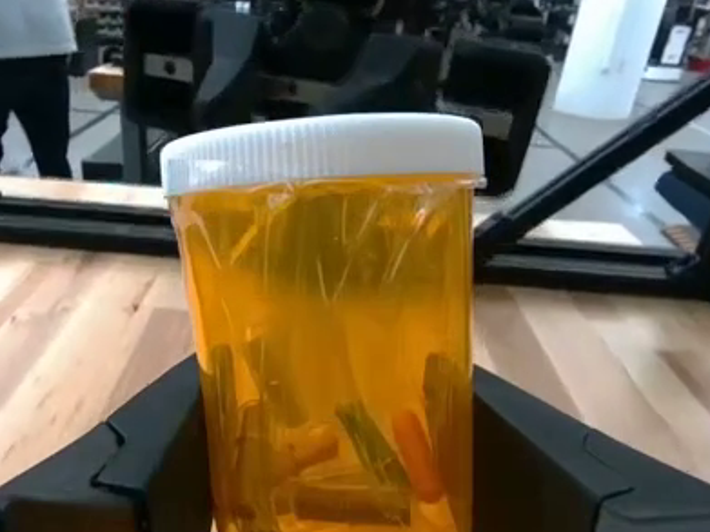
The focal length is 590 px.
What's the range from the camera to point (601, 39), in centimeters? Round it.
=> approx. 410 centimeters
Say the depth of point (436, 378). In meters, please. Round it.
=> approx. 0.08 meters
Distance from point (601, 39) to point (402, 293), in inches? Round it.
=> approx. 180 inches
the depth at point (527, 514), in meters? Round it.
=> approx. 0.07 meters
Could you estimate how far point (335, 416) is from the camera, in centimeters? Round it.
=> approx. 8 centimeters
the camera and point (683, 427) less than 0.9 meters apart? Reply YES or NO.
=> YES
